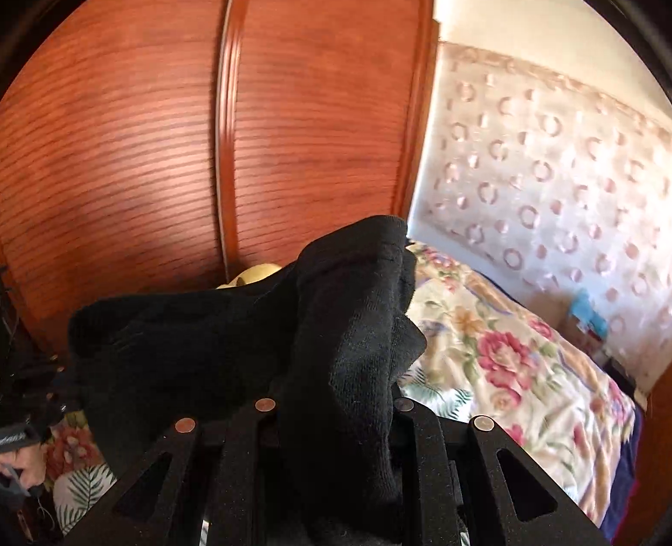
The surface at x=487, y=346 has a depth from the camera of 749 millimetres.
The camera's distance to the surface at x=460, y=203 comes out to 1582 millimetres.
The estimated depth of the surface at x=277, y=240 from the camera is 841 millimetres.
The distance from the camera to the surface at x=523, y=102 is 1035 millimetres.
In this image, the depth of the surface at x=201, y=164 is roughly 609 millimetres.
